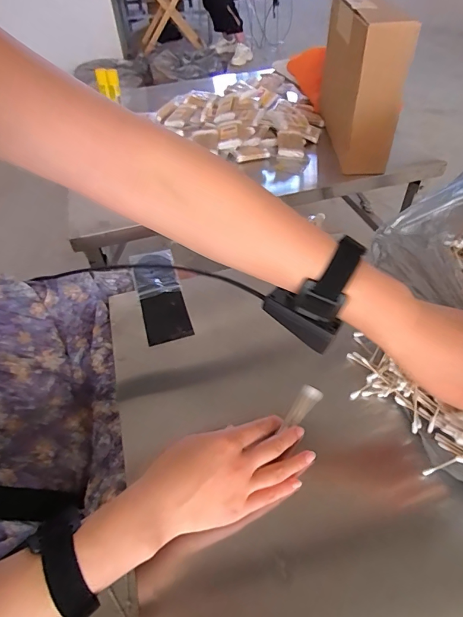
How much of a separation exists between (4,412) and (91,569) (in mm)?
257

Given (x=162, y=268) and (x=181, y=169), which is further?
(x=162, y=268)

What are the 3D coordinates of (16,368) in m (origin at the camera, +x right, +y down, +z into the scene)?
(-0.263, 0.074, 0.474)

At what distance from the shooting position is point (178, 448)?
0.338 m

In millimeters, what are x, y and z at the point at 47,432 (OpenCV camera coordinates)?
(-241, 163, 508)

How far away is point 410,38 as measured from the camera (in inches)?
24.64

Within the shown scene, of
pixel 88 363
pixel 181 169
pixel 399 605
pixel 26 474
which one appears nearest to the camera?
pixel 181 169

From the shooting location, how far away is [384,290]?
0.963 feet

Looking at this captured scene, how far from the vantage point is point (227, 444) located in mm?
341

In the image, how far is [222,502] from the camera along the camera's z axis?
33.3cm

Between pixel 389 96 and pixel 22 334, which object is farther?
pixel 389 96

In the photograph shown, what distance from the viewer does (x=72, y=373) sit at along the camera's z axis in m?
0.529

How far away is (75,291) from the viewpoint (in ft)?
1.819

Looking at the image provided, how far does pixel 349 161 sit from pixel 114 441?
0.695 m

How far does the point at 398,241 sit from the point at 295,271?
0.682 feet

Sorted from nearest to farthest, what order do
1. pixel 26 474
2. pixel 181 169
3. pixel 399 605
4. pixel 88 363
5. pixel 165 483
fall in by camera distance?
1. pixel 181 169
2. pixel 165 483
3. pixel 399 605
4. pixel 26 474
5. pixel 88 363

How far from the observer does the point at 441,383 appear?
29.2 centimetres

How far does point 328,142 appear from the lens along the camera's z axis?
36.25 inches

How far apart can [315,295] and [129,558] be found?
23.7 centimetres

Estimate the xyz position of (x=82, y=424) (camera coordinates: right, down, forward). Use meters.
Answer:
(-0.203, 0.158, 0.528)

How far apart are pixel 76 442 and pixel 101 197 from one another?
374 millimetres

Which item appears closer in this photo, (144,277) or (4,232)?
(144,277)

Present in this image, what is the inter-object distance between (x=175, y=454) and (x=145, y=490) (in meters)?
0.038
